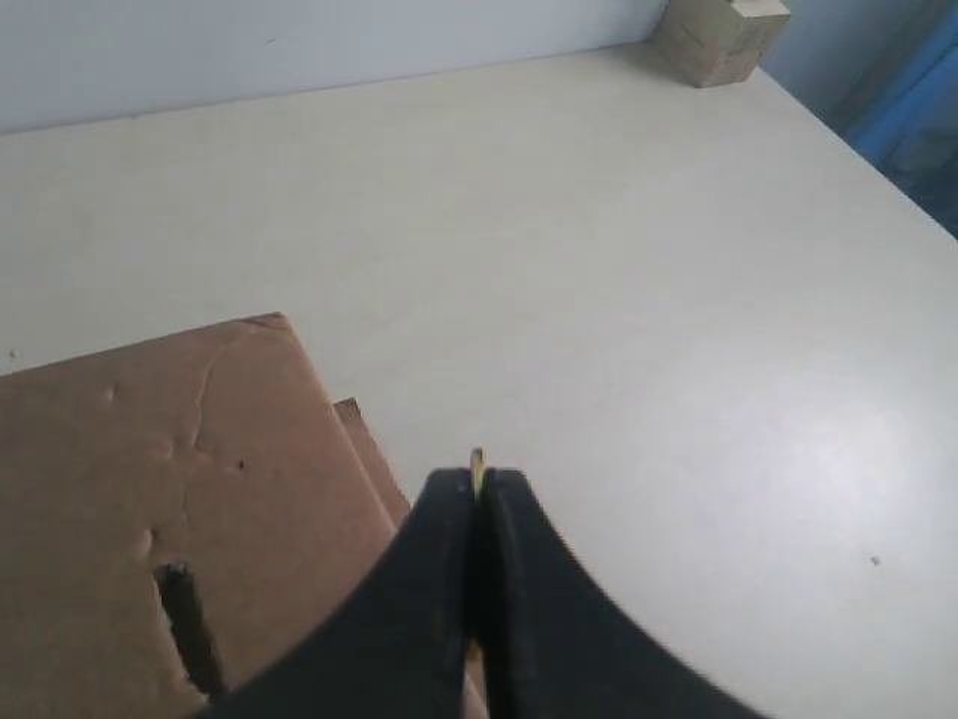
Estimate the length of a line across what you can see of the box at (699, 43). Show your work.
Real size: about 10.9 cm
Edge pixels: (653, 43), (771, 43)
Size in pixels = 771 - 653 = 118 px
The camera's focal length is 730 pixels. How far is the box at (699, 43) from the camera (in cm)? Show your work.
Depth = focal length * real size / size in pixels = 730 * 10.9 / 118 = 67.4 cm
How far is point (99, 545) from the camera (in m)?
0.218
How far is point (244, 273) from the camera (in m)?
0.425
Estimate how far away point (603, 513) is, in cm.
39.9
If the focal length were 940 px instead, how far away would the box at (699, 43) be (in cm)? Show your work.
Depth = focal length * real size / size in pixels = 940 * 10.9 / 118 = 86.8 cm
